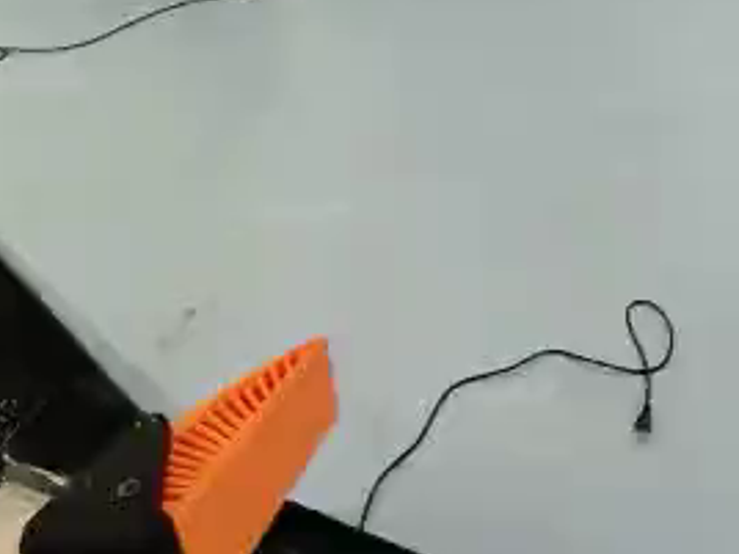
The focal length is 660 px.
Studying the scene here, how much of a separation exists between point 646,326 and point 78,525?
1.238 metres

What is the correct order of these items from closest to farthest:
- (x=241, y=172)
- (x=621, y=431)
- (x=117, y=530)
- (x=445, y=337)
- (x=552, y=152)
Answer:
(x=117, y=530) < (x=621, y=431) < (x=445, y=337) < (x=552, y=152) < (x=241, y=172)

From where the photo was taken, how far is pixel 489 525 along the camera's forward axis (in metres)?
1.116

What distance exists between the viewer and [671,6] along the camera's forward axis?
1.876 m

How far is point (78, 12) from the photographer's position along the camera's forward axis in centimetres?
265.1

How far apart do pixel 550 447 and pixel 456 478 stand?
0.544ft

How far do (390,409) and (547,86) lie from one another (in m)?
1.006

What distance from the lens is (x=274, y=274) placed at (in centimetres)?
160.4

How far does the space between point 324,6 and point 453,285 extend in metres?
1.337

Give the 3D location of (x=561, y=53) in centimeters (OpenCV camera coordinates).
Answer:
(54.2, -66.4, 186.5)

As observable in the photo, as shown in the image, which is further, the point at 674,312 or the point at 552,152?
the point at 552,152

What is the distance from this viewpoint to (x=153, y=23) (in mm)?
2496

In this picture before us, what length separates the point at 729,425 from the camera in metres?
1.063

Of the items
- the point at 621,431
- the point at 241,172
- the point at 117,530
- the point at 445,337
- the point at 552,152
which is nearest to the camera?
the point at 117,530

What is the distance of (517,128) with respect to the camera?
170.2 cm

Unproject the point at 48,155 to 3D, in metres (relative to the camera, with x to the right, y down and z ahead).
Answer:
(-0.817, -0.339, 2.112)

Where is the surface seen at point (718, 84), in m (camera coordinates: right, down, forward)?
(0.922, -0.525, 1.599)

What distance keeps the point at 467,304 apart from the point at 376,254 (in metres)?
0.262

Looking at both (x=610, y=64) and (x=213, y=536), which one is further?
(x=610, y=64)

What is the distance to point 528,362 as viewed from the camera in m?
1.271

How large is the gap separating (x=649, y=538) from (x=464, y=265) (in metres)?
0.672

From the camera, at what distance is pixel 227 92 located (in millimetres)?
2122

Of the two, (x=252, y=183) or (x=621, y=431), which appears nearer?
(x=621, y=431)
